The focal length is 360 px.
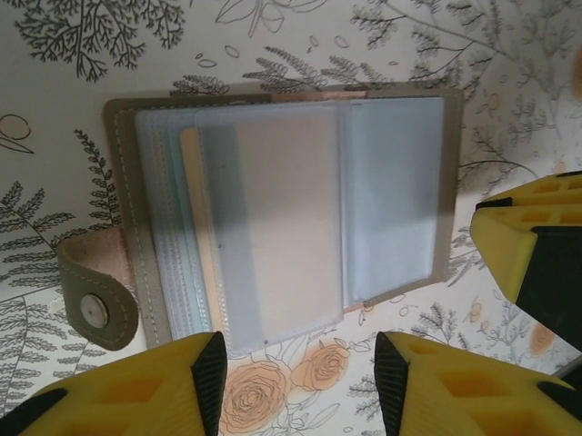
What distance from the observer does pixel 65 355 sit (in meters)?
0.123

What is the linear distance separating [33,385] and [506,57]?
0.868ft

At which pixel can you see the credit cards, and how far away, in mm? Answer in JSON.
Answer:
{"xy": [189, 227], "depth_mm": 125}

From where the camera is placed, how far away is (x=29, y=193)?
0.107 m

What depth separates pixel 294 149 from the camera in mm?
138

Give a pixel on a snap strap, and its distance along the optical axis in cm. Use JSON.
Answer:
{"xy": [95, 305], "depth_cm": 9.4}

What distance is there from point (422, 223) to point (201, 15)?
0.139m

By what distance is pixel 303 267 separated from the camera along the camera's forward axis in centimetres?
15.2

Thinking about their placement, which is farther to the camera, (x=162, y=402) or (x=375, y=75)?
(x=375, y=75)

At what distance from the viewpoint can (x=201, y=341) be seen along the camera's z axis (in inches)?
3.26

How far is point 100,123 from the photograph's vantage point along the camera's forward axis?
0.368 feet

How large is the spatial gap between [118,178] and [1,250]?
0.132 feet

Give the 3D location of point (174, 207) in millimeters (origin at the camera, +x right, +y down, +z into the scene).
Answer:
(-42, -4, 123)

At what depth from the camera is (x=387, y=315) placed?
19.6 centimetres

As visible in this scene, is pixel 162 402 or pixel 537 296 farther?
pixel 537 296

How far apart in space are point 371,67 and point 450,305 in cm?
15.3

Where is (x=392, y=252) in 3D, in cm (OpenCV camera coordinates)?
(5.0, 1.7, 17.9)

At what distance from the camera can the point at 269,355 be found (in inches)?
6.45

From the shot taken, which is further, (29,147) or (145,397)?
(29,147)
